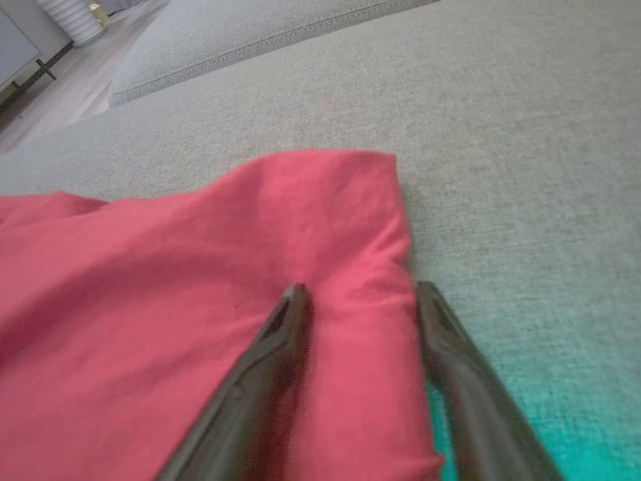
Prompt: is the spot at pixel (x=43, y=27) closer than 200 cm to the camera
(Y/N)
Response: N

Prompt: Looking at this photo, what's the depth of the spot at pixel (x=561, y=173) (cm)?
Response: 10.4

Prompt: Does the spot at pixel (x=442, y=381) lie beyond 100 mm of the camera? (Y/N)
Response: N

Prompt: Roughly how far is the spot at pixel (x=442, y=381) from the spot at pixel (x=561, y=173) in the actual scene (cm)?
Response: 8.4

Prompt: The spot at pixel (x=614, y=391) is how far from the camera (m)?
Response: 0.067

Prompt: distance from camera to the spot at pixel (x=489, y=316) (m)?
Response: 0.086

